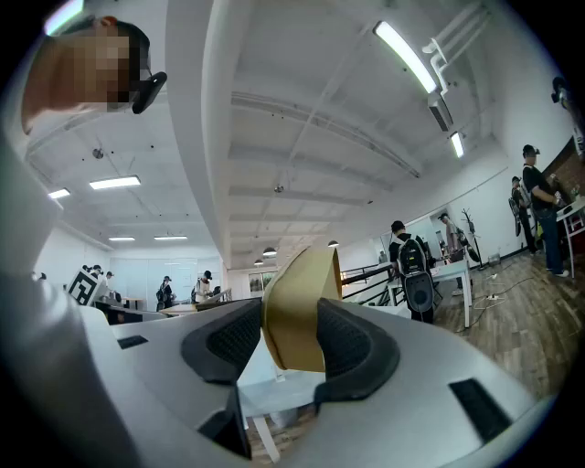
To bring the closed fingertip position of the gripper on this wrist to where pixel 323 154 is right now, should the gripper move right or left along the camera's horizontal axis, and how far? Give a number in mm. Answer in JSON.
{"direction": "right", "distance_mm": 774}

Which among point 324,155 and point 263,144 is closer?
point 263,144

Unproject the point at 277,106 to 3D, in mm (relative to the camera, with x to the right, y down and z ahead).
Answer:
(-199, -1860, 1660)

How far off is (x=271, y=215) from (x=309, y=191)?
6.361 ft

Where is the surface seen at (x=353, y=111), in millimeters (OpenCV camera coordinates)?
(1067, -2033, 1799)

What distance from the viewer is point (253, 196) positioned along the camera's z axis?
3970mm

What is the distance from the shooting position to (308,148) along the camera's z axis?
2.765m

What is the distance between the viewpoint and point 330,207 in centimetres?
575.4

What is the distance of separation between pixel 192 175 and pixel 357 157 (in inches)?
143.45

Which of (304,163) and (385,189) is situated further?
(385,189)

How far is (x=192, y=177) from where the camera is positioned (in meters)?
1.139

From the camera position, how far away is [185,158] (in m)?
0.915

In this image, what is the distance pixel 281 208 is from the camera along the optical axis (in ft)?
17.327

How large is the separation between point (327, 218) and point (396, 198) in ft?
10.303

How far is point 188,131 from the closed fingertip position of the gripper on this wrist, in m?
1.197

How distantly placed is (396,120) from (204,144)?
3.342 m

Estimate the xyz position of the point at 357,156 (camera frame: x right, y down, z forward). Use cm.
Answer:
(172.7, -189.1, 310.6)

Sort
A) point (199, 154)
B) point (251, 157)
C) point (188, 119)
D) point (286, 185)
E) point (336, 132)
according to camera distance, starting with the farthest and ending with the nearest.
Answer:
point (286, 185) > point (251, 157) > point (336, 132) > point (199, 154) > point (188, 119)

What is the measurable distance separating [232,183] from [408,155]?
4931 mm

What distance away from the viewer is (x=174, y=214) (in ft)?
13.736

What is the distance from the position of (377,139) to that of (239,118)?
2.787m

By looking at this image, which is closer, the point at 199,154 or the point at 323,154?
the point at 199,154

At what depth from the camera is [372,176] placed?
13.053 ft

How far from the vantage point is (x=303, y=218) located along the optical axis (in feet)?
20.148

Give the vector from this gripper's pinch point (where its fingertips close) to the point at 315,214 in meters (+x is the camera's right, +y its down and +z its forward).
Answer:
(1.158, -0.782, 6.129)

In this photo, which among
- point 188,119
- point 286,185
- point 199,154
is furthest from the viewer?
point 286,185
